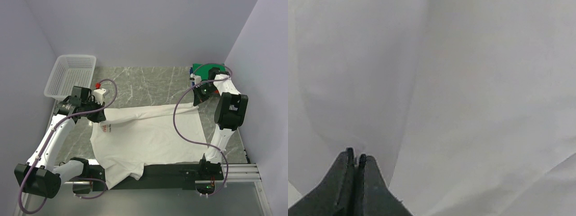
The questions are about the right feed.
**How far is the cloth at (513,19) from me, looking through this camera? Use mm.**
341 millimetres

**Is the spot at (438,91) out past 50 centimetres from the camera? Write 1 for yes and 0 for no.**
0

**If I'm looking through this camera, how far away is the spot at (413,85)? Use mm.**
318 millimetres

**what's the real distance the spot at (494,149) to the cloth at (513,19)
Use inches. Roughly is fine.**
4 inches

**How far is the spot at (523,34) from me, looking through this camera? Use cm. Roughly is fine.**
35 centimetres

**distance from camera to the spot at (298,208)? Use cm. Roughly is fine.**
9 centimetres

